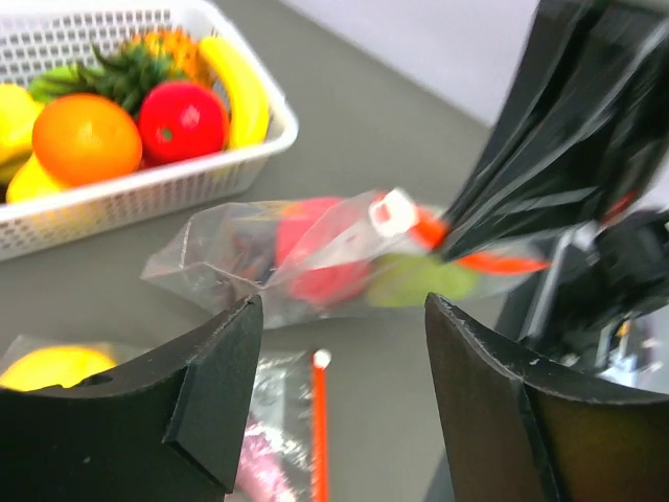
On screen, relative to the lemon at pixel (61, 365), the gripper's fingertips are higher.
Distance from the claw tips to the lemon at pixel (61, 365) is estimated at 9.2 in.
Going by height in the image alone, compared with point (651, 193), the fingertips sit lower.
